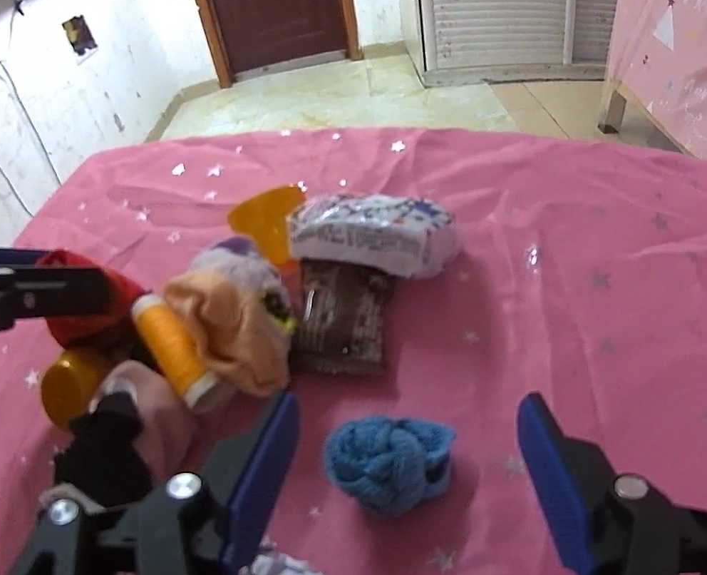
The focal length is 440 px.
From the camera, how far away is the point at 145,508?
6.7 centimetres

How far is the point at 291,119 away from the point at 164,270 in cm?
193.4

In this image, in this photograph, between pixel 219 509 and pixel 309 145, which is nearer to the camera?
pixel 219 509

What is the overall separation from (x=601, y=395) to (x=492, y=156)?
16.7 cm

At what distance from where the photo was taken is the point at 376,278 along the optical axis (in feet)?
0.633

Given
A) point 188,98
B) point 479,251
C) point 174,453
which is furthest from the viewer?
point 188,98

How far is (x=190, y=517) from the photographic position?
0.067m

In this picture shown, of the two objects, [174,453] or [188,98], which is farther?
[188,98]

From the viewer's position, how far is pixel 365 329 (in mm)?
176

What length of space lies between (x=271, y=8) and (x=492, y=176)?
2.595m

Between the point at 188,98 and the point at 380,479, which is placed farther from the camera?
the point at 188,98

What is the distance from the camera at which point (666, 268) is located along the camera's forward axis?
17.8cm

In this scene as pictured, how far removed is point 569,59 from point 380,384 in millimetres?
2308

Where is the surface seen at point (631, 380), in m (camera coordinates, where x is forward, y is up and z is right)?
(0.147, -0.037, 0.110)

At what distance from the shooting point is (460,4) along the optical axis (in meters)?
1.675

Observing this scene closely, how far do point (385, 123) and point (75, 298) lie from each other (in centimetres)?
182.5

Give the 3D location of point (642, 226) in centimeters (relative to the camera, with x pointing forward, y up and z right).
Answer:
(19.8, 3.4, 15.4)

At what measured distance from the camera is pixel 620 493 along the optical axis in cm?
6.5

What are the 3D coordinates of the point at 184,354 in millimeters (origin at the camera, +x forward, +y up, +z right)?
(157, -25, -65)

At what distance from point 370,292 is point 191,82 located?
2868 millimetres

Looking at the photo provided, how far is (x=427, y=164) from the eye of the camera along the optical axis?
0.855 feet

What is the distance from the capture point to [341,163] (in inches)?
10.96

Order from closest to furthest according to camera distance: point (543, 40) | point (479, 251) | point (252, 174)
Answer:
1. point (479, 251)
2. point (252, 174)
3. point (543, 40)
